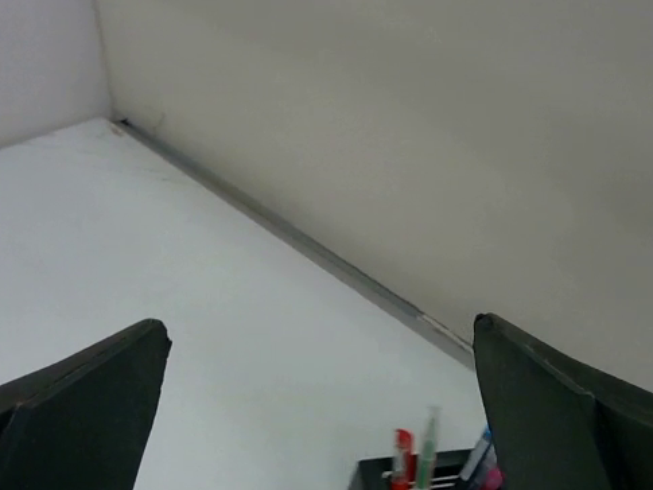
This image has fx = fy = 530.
lens-to-spot at pixel (x=531, y=142) distance ... 44.7 cm.
the spot at pixel (x=51, y=395) to the spot at pixel (x=531, y=142) straight line ... 43.3 cm.
depth of the spot at pixel (x=241, y=440) ... 47.3 cm.
the spot at pixel (x=51, y=395) camera depth ... 9.1 cm.
